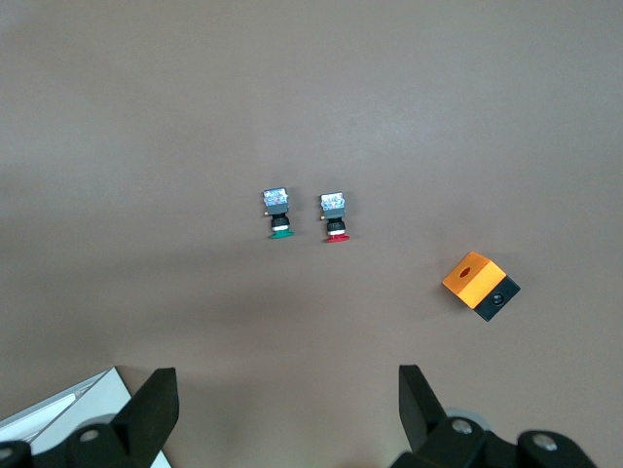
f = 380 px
Any orange-and-black box in view? Yes or no?
Answer:
yes
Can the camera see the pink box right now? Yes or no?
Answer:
no
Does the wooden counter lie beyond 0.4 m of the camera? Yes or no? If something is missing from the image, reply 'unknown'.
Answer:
unknown
Where in the image do you see a green-capped button, and how far from the camera (in m)? If something is missing from the image, reply 'unknown'.
Answer:
(278, 214), 0.601 m
